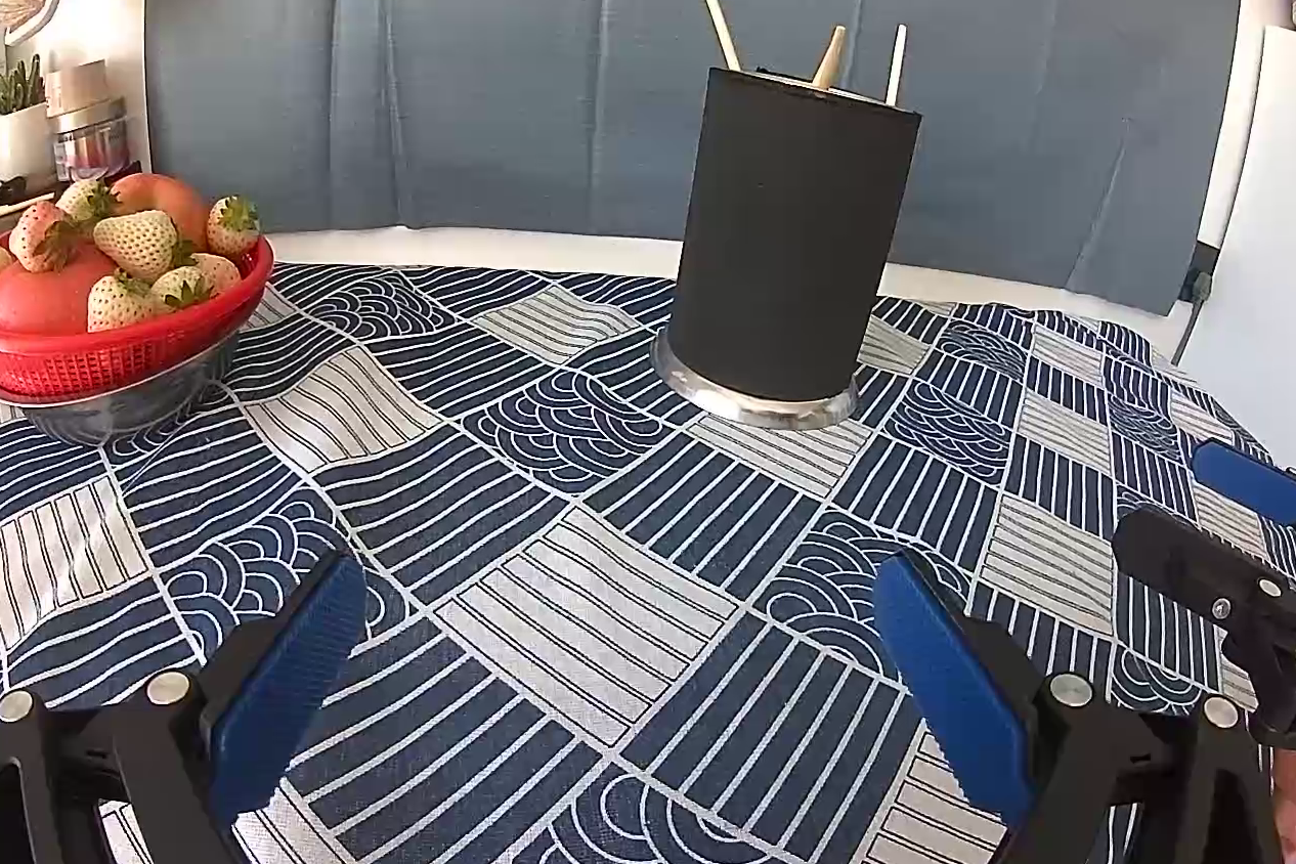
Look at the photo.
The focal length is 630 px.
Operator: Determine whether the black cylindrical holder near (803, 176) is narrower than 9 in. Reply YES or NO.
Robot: YES
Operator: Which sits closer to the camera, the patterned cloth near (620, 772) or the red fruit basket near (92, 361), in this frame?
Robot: The closer one is the patterned cloth.
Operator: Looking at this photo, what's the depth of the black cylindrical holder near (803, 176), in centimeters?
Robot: Maybe 24.9 cm.
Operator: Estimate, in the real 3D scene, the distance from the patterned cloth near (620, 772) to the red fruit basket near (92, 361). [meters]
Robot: Looks like 0.228 m.
